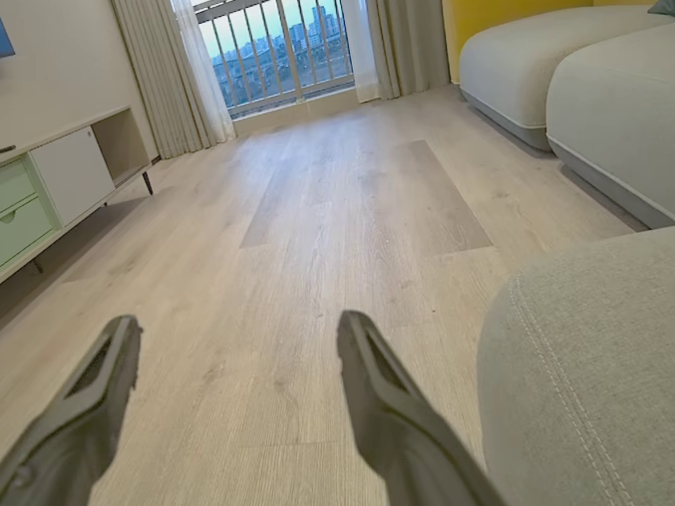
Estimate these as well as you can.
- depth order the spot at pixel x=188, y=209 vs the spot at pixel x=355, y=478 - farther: the spot at pixel x=188, y=209
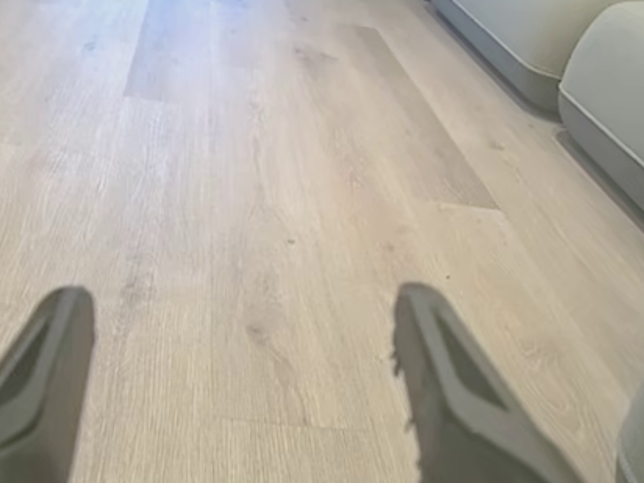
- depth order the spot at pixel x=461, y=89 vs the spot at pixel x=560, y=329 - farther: the spot at pixel x=461, y=89
